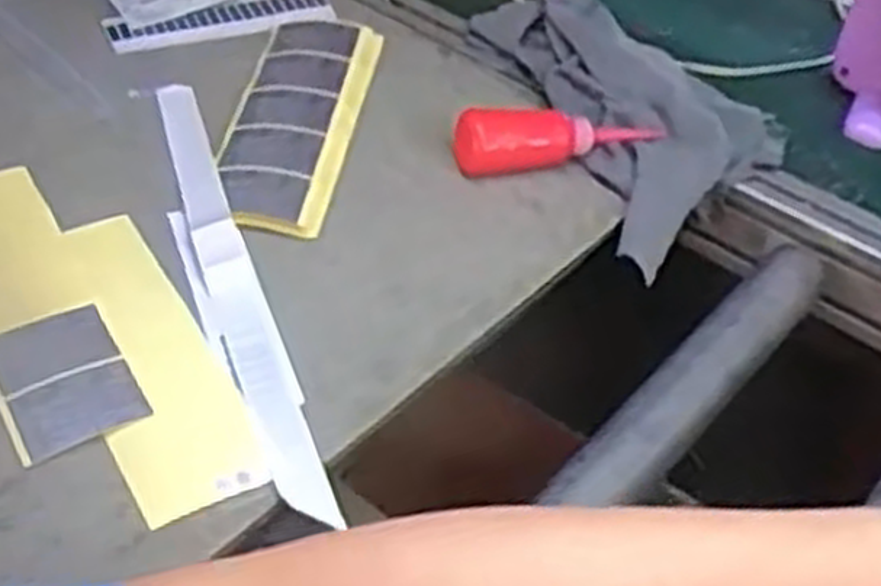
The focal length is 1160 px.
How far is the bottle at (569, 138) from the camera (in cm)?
87.6
